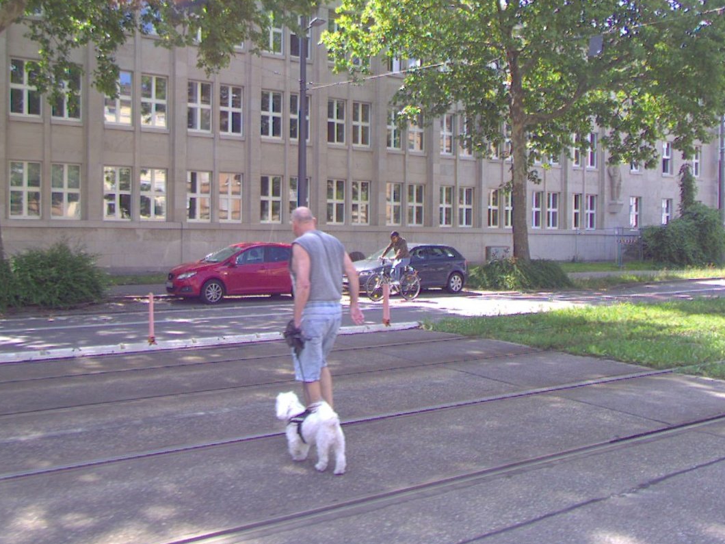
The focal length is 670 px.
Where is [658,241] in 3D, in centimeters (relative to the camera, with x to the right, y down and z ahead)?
(1481, -155, 3566)

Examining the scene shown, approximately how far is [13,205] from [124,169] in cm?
778

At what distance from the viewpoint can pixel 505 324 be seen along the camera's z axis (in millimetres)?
10928

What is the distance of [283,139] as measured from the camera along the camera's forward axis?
2869 cm

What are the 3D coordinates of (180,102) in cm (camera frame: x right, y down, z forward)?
(-714, -638, 2558)

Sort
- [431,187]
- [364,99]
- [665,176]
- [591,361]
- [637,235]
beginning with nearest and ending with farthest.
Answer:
1. [591,361]
2. [364,99]
3. [431,187]
4. [637,235]
5. [665,176]

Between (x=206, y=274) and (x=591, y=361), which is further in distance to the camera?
(x=206, y=274)

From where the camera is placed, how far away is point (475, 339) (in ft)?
30.8

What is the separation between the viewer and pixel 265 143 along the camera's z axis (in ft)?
92.7

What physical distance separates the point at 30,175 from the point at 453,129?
1886 cm

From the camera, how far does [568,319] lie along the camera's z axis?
11.5 metres

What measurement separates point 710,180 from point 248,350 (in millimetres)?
46435

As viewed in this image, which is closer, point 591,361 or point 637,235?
point 591,361

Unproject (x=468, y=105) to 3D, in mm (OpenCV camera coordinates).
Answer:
(4620, -7116, 30130)

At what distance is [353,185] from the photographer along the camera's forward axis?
31266mm

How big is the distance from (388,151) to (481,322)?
21962mm

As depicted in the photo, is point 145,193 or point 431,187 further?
point 431,187

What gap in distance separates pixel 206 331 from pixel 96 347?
1.62 meters

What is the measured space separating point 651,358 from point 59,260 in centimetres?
1172

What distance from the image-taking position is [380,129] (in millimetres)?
31363

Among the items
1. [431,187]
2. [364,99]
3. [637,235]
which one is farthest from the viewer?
[637,235]

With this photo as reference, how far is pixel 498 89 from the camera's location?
86.0 ft

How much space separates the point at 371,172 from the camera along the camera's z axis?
103ft
